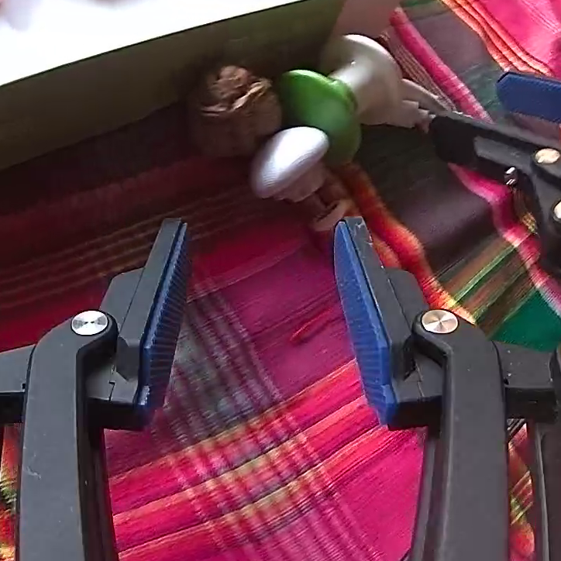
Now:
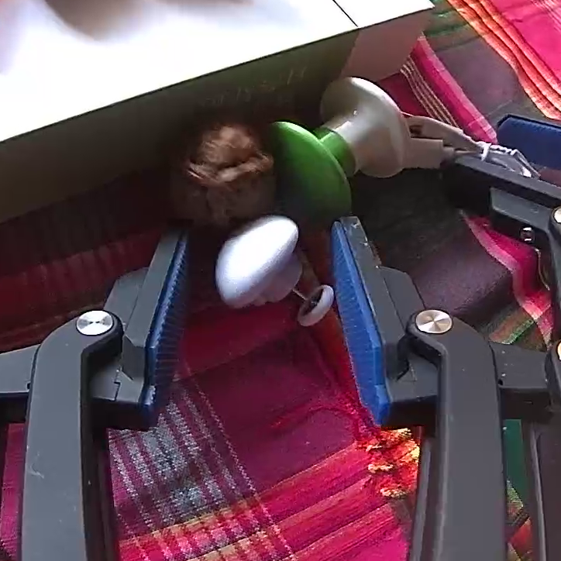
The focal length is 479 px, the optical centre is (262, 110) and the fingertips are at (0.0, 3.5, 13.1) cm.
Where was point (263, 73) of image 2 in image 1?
[264, 24]
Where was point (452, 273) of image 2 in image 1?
[442, 204]
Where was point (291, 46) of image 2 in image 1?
[288, 1]
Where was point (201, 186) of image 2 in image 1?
[219, 121]
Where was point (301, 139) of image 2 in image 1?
[307, 78]
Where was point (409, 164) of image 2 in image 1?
[392, 120]
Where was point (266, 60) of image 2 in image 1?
[266, 12]
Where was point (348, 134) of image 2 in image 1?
[348, 80]
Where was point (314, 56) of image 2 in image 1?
[309, 11]
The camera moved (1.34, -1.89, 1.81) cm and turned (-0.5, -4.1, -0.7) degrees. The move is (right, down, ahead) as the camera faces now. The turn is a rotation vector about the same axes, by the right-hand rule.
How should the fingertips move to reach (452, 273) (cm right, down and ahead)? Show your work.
Same point in image 1: (442, 204)
Lens distortion: too large to triangulate
Depth by eye ≈ 13.5 cm
Right of the camera ≈ 5.9 cm
Down from the camera ≈ 5.1 cm
Offset = (right, down, depth) − fingertips = (5.9, 5.1, 13.5) − (0.0, 3.5, 13.1) = (5.9, 1.6, 0.4) cm
Is that point where the fingertips would close? no
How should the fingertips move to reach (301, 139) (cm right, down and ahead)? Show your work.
Same point in image 1: (307, 78)
Lens distortion: small
With the camera's turn undone = (307, 78) rotated by (0.5, 4.1, 0.7) degrees = (342, 74)
Shift in y = 74 − 139 = -65 px
Pixels from centre = 74 − 110 = -36 px
Depth = (focal length × move down − pixels from centre × move ahead) / shift = (479 × (-1.89) − (-36) × 1.81) / (-65) = (-905.31 − (-65.16)) / (-65) = -840.15 / (-65) = 12.9 cm
Right of the camera = (x − centre x) × depth / focal length = (301 − 262) × 12.9 / 479 = 1.1 cm
Down from the camera = (y − centre y) × depth / focal length = (139 − 110) × 12.9 / 479 = 0.8 cm
Offset = (right, down, depth) − fingertips = (1.1, 0.8, 12.9) − (0.0, 3.5, 13.1) = (1.1, -2.7, -0.2) cm
Is that point where the fingertips would close? no
